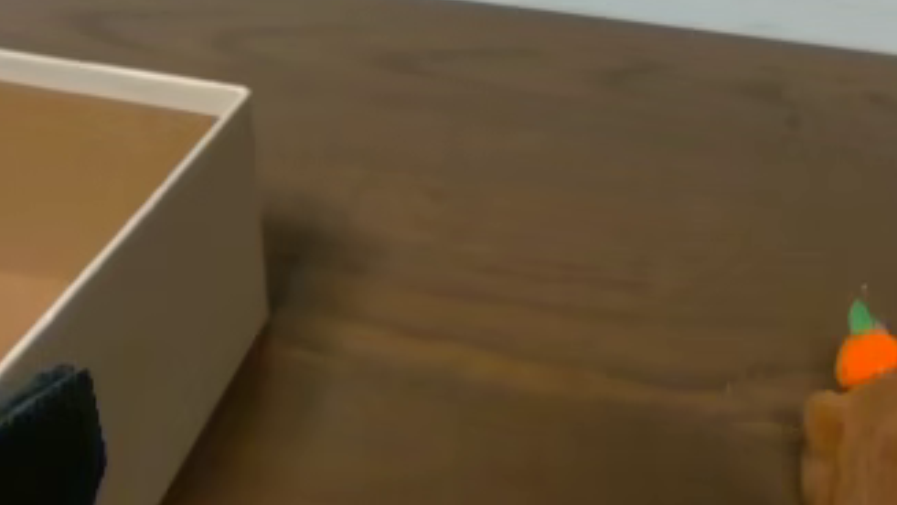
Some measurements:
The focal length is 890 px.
sideways offset of the brown plush toy from fingertips = 99 millimetres to the right
end effector approach offset of the brown plush toy = 112 millimetres
